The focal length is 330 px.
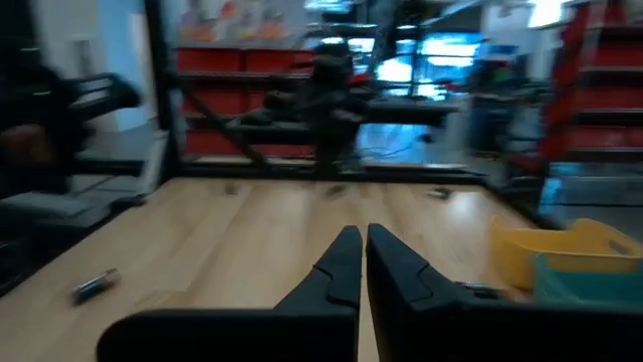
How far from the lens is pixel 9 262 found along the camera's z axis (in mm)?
364

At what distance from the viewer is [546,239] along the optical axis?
46.2cm

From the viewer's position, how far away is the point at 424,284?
6.6 centimetres

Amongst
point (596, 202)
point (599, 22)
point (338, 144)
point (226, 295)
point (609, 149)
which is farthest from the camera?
point (596, 202)

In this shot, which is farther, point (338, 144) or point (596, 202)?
point (596, 202)

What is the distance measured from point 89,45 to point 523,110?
4229 millimetres

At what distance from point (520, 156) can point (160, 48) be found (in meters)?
3.420

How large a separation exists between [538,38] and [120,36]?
409.7 cm

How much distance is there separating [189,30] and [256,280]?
7.420ft

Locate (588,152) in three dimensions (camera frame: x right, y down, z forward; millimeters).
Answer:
(2415, -282, 2943)

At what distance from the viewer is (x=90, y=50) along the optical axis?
2.612 meters

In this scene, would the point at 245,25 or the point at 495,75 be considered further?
the point at 495,75

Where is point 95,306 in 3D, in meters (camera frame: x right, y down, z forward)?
(-0.242, 0.131, 0.344)

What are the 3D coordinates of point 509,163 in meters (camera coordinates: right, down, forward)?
(1.924, -0.204, 3.343)

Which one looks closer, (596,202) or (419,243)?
(419,243)

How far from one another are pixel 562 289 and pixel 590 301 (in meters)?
0.108

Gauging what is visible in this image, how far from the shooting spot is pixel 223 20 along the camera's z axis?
216.2 cm

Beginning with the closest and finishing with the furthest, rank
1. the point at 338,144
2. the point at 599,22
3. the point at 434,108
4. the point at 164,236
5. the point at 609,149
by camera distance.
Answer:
the point at 164,236, the point at 338,144, the point at 434,108, the point at 599,22, the point at 609,149

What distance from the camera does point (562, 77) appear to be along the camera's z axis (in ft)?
9.612

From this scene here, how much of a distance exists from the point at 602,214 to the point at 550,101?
1.166 m

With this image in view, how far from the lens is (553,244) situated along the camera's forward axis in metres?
0.462

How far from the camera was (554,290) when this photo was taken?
30.4cm

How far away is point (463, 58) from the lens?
354.0 cm
